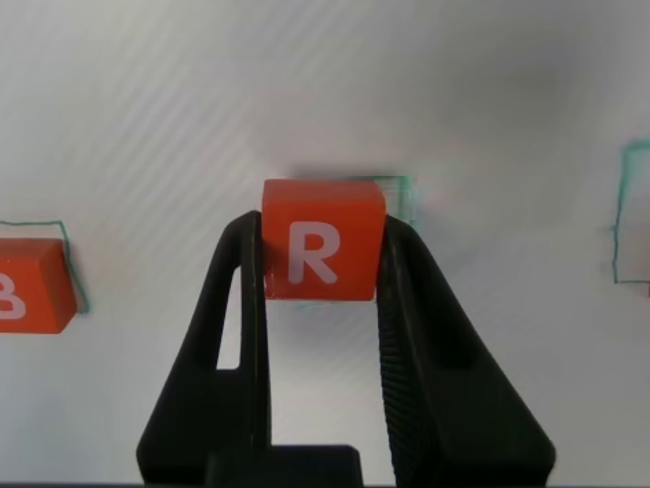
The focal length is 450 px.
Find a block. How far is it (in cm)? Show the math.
Location: (13, 276)
Edge pixels: (13, 239), (13, 331)
Size in pixels = 331 − 239 = 92 px
Physical size ≈ 3.1 cm
Distance from the camera = focal length × physical size ÷ size in pixels = 450 × 3.1 ÷ 92 = 15.2 cm
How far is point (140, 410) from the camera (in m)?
0.182
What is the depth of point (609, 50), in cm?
11.8
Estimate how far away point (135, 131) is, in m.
0.133
